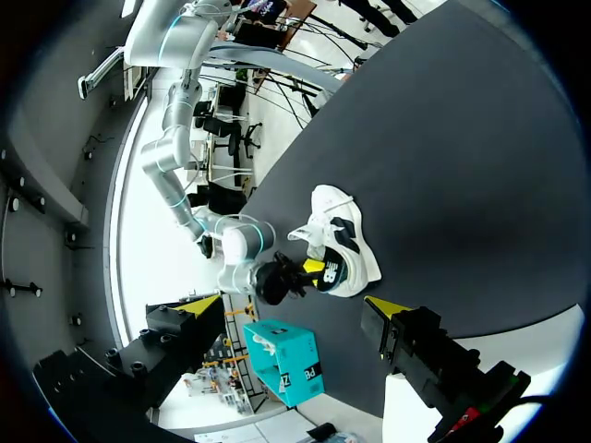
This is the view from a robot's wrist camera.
For this image, determine the depth of pixel 290,305.
A: 138.6 cm
B: 74.8 cm
B
Tell me how far it is between pixel 295,72 and the shoe near 346,240.
A: 158.9 cm
B: 84.7 cm
C: 45.1 cm
B
Would the shoe near 346,240 be more than 52 cm from the camera in this shot?
A: No
B: Yes
A
How far do you reckon pixel 425,167 is from pixel 290,305?
A: 33.3 cm
B: 68.0 cm
C: 138.7 cm
D: 16.3 cm
B
Say how far pixel 174,245 is from pixel 315,157.
A: 156.9 cm
B: 37.4 cm
C: 321.6 cm
D: 76.6 cm
C
Estimate the distance between the camera and pixel 174,245.
A: 163.5 cm
B: 51.2 cm
C: 292.2 cm
D: 91.5 cm
C
Compared with pixel 409,126, is pixel 295,72 farther from the camera?
A: No
B: Yes
B
